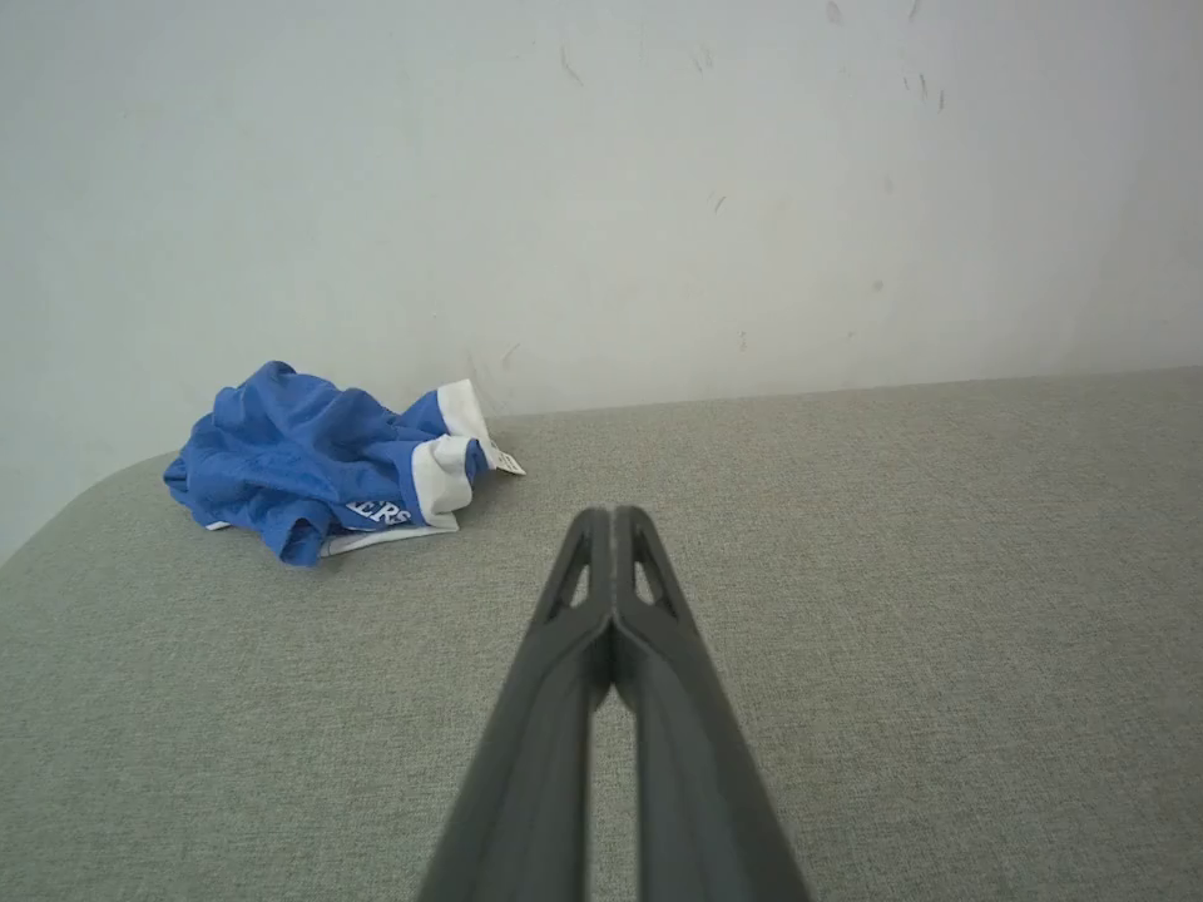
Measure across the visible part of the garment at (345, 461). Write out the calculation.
Real size: about 9.1 cm
Opposite edges: (336, 554), (353, 388)
Size in the image = sqrt((353 - 336)^2 + (554 - 388)^2) = 167 px
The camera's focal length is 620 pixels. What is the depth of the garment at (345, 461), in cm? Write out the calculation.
Distance = focal length * real size / size in the image = 620 * 9.1 / 167 = 33.8 cm
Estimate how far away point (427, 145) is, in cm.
49.4
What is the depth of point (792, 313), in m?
0.592
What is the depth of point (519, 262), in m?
0.551
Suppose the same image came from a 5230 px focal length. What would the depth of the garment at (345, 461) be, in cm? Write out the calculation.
Distance = focal length * real size / size in the image = 5230 * 9.1 / 167 = 285.0 cm
